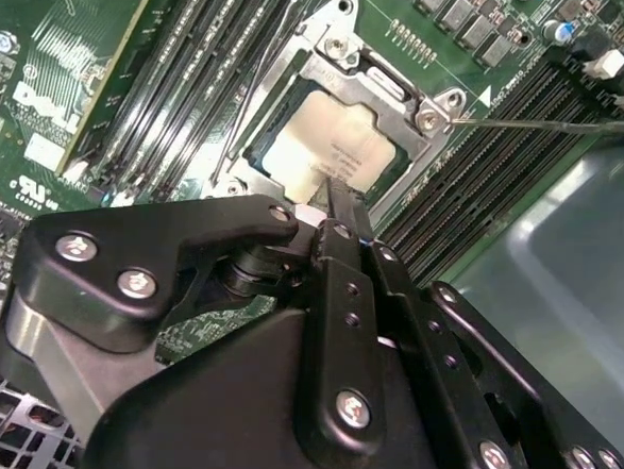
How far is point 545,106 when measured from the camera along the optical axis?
169 mm

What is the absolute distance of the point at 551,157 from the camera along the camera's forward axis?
0.179 meters

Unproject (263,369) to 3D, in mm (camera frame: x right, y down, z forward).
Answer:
(-8, 23, 71)

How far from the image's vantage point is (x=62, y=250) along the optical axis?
0.066m

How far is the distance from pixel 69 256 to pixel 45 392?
0.026 meters

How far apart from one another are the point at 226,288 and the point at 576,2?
0.528 ft

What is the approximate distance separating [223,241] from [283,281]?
0.025 meters

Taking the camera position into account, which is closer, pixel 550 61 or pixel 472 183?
pixel 550 61

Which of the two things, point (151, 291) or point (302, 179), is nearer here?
point (151, 291)

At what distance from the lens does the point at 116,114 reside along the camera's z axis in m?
0.160

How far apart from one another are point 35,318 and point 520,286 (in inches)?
6.89

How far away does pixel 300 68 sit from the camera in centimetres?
16.1

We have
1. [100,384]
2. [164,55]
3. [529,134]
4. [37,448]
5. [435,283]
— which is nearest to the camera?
[100,384]

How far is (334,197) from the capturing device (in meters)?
0.150

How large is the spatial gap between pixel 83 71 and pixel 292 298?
0.413ft

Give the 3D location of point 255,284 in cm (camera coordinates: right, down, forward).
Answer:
(-1.5, 1.3, 11.0)

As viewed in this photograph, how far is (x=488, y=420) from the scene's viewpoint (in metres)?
0.074

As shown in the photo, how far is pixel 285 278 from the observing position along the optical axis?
0.114 m

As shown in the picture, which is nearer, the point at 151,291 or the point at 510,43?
the point at 151,291

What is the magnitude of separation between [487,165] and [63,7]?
0.578 feet

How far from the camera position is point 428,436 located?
0.073 m

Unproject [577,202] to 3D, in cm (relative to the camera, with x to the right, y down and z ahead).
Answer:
(11.5, -1.4, 18.2)

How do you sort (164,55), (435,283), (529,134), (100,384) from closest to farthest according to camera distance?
(100,384) < (435,283) < (164,55) < (529,134)
